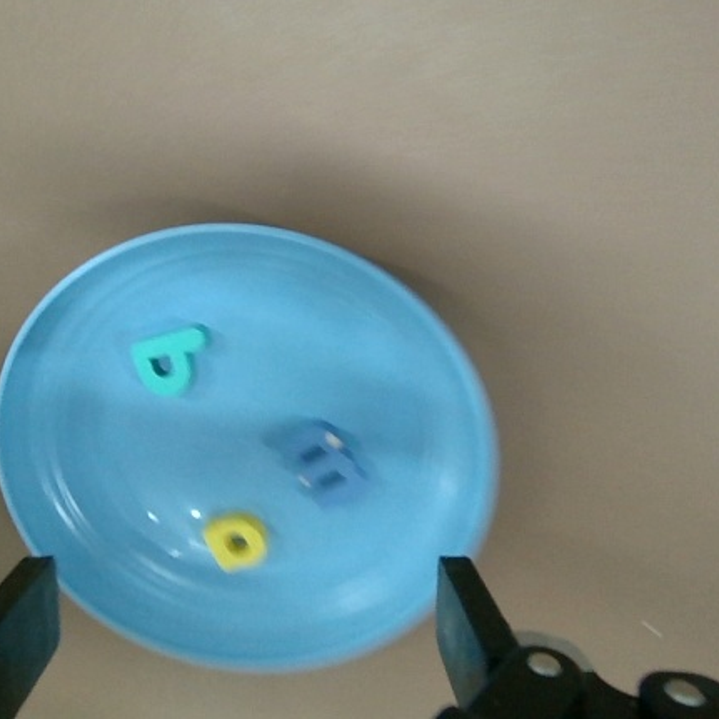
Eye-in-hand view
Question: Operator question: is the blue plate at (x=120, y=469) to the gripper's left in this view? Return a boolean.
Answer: True

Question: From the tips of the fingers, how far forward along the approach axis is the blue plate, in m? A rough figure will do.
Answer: About 0.12 m, forward only.

